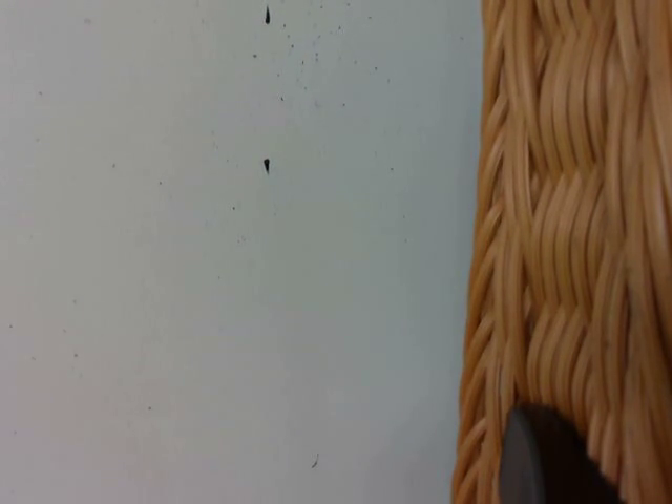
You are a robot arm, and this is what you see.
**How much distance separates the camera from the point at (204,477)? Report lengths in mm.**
Somewhere near 229 mm.

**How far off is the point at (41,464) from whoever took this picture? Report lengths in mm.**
It's about 203 mm away.

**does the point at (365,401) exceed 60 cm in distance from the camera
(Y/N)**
N

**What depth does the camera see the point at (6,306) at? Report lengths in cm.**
Close to 19.8 cm.

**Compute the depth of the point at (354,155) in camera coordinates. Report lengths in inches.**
It's about 10.3 in away.

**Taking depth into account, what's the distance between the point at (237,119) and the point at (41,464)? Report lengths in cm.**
Roughly 13.3 cm.

